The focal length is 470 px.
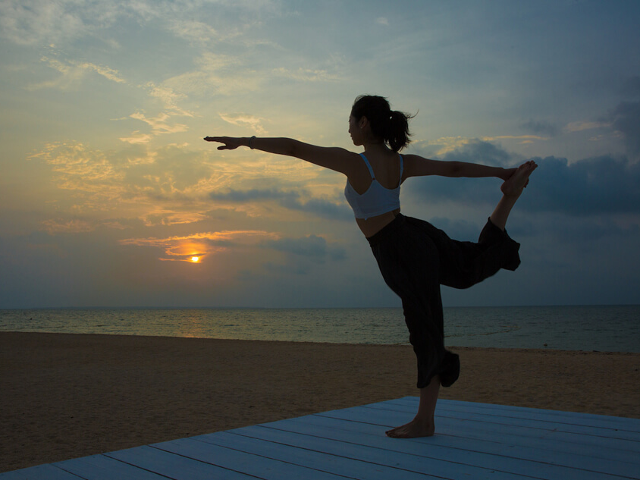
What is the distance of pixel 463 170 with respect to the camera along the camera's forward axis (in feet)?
9.15

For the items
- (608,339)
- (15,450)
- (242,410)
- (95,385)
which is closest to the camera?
(15,450)

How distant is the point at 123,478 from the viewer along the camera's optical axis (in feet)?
6.78

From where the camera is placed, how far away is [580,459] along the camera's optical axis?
2.32 m

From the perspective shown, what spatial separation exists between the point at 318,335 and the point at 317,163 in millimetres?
37488

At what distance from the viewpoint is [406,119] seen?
284cm

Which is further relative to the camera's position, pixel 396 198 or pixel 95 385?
pixel 95 385

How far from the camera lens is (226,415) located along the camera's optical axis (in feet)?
23.8

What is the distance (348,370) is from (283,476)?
11361 mm

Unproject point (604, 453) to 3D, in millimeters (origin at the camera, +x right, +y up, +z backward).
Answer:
(1460, -1092, -2415)

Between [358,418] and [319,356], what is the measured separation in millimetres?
14180

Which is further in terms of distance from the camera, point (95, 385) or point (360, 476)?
point (95, 385)

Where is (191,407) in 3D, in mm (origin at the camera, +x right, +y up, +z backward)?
(-2163, -2818, -7904)

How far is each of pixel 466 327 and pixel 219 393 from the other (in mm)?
43942

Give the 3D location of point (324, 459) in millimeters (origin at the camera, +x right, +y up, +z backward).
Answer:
(24, -1074, -2297)

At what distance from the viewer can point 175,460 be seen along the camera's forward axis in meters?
2.34

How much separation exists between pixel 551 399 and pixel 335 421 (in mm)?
7183

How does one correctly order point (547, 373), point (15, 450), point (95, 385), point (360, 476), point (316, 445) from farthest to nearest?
point (547, 373) → point (95, 385) → point (15, 450) → point (316, 445) → point (360, 476)

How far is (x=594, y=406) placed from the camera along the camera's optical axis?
7.99 metres

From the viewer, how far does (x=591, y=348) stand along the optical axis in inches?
1047

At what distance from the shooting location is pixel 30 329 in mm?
45912

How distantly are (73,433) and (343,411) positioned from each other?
4.47 meters
